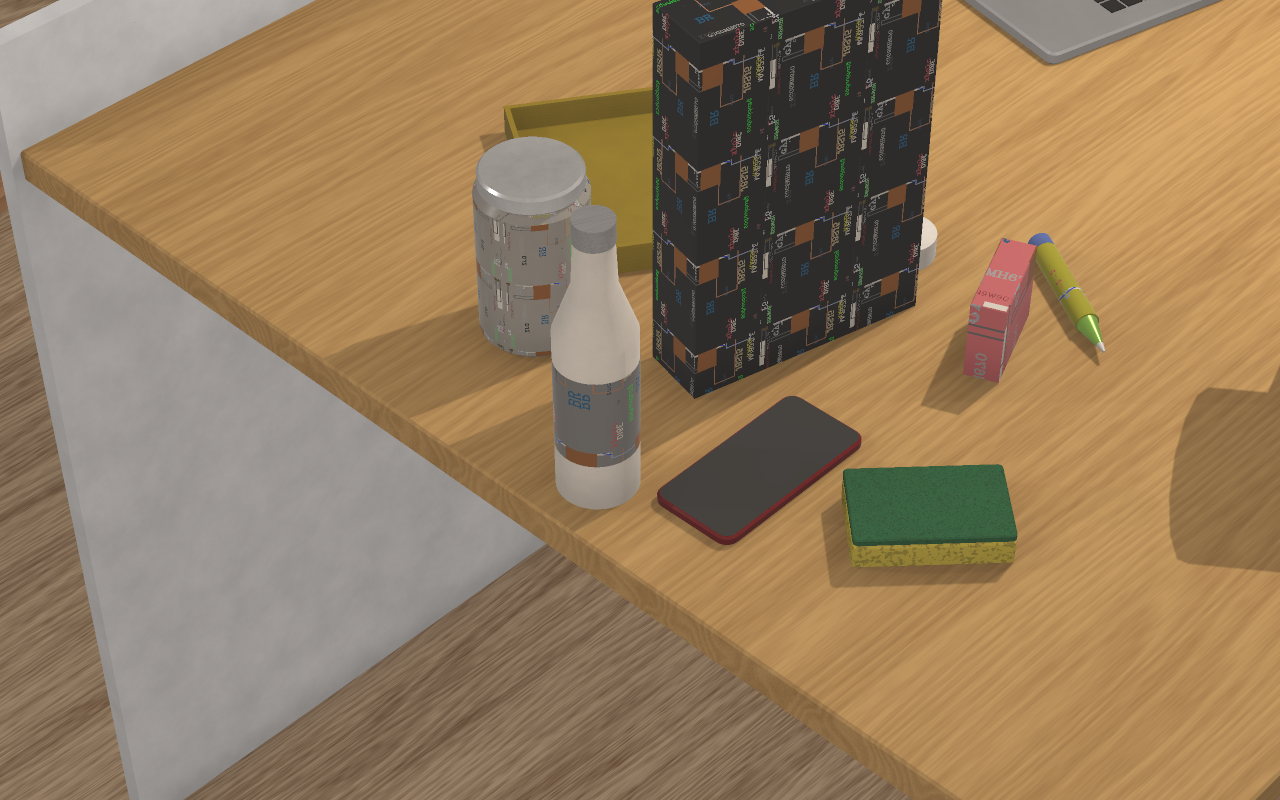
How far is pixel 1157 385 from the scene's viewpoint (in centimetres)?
189.2

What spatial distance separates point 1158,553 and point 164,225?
818 mm

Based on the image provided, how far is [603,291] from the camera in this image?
66.39 inches

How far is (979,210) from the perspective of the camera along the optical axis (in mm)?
2052

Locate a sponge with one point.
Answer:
(928,515)

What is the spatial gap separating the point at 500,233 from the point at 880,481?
0.32 metres

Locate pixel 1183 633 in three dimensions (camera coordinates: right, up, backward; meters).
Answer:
(0.359, -0.154, -1.705)

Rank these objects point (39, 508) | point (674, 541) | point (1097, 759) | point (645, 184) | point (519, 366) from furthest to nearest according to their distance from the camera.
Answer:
point (39, 508)
point (645, 184)
point (519, 366)
point (674, 541)
point (1097, 759)

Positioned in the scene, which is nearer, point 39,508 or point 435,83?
point 435,83

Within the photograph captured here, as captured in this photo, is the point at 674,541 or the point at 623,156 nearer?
the point at 674,541

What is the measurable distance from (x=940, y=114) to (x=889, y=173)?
1.026 ft

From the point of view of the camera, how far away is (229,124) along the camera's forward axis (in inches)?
84.37

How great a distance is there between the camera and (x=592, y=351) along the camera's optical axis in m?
1.70

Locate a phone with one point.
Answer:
[758,470]

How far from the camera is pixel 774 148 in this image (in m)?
1.77

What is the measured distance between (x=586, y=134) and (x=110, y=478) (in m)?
0.59

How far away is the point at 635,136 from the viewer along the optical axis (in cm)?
212.3

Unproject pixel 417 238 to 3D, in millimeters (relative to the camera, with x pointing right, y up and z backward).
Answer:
(-175, 127, -2026)

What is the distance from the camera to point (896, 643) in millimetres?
1699
